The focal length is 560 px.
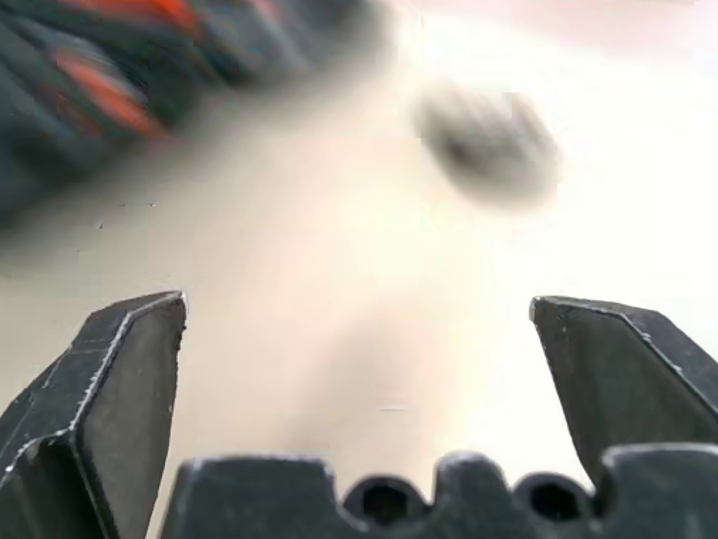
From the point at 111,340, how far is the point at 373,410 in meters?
0.089

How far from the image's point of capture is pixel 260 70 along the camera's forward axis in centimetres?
27.3

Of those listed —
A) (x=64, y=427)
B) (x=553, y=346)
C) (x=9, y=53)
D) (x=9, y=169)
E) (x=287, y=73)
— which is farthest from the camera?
(x=287, y=73)

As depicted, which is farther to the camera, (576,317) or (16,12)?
(16,12)

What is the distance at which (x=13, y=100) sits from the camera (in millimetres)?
204

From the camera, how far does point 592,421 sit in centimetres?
8.6

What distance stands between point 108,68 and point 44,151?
56 mm

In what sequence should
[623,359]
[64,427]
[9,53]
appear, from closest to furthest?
[64,427] < [623,359] < [9,53]

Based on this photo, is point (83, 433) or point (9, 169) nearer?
point (83, 433)

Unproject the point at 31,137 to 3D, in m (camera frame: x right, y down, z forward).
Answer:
(-0.115, -0.047, 0.190)

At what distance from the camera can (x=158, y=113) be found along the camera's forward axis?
231mm

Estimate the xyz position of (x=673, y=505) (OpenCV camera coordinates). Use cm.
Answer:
(2.7, 2.1, 4.9)

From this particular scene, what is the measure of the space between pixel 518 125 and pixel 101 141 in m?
0.182

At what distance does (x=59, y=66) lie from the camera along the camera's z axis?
22.5cm

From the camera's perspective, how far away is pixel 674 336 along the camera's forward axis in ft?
0.245

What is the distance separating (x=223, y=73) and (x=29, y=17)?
0.094 metres

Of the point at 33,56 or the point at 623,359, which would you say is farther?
the point at 33,56

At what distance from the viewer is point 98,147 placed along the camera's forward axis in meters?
0.207

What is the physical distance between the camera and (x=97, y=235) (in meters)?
0.185

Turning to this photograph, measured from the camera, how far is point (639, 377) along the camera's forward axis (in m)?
0.075

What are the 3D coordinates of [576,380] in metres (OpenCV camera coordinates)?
(0.035, 0.018, 0.091)

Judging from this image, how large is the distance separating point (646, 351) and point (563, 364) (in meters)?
0.022
